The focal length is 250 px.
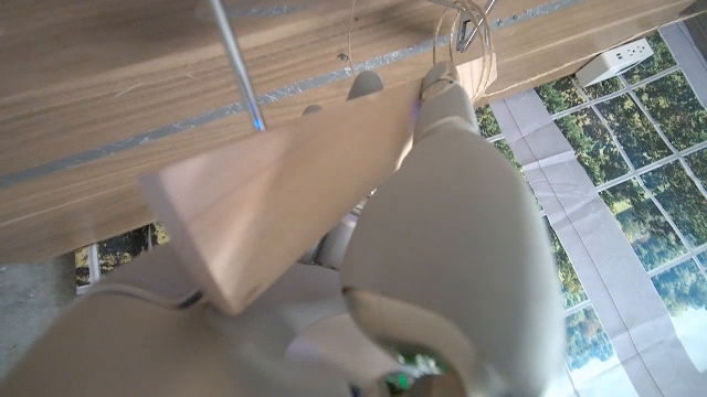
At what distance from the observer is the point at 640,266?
0.559 metres

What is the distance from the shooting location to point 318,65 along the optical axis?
29.3cm

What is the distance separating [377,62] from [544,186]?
51.9 cm

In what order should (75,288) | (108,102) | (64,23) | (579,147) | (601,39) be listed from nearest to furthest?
(64,23)
(108,102)
(75,288)
(601,39)
(579,147)

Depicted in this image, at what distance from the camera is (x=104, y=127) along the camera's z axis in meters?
0.258

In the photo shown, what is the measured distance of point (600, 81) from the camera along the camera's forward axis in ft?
2.289

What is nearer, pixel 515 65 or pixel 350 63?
pixel 350 63

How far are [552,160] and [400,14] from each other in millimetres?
566

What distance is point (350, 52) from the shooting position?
0.293 m

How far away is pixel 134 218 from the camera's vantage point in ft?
1.536

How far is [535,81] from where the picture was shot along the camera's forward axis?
2.023ft

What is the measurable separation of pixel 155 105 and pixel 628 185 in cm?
94.8

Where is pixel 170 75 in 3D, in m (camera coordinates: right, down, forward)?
(-0.178, -0.116, 0.233)

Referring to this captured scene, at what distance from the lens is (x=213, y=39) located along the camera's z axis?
0.218 metres

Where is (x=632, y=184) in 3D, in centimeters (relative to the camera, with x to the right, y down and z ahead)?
(68.1, -5.2, 60.9)

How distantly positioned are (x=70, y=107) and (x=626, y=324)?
0.953 meters

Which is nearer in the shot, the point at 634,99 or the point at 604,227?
the point at 604,227

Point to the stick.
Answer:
[298,181]
